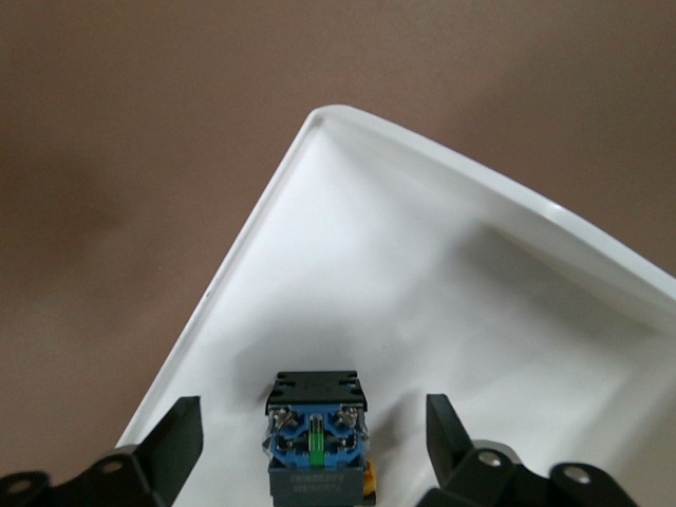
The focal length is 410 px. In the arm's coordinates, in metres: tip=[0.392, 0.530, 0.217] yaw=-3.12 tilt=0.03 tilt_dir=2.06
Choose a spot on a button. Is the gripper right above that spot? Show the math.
Button: at (315, 437)
Spot straight below the gripper: (313, 403)
Offset right in the image ≈ 0.002 m
Offset up in the image ≈ 0.000 m
Image right, in the arm's axes = (cos(yaw), sin(yaw)) = (cos(-3.12), sin(-3.12)) = (-1.000, -0.022)
Image up, in the arm's axes = (-sin(yaw), cos(yaw)) = (0.022, -1.000)
Move = offset right · image right + offset up · image up = 0.002 · (-1.000, -0.022) + 0.000 · (0.022, -1.000) = (-0.002, 0.000) m
New position = tip + move = (0.392, 0.530) + (-0.002, 0.000) = (0.390, 0.530) m
Distance to move = √((-0.002)² + 0.000²) = 0.002 m
Lined up (within 0.02 m)? 0.002 < 0.02, so yes
